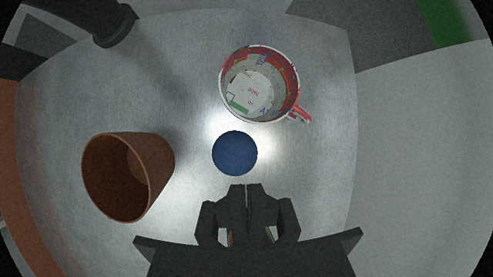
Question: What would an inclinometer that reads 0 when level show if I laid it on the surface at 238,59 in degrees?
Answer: 86°

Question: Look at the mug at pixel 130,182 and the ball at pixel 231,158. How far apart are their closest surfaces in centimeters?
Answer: 5.5 cm

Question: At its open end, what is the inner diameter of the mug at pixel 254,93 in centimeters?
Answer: 8.1 cm

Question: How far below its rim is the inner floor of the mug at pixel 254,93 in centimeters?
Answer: 6.4 cm

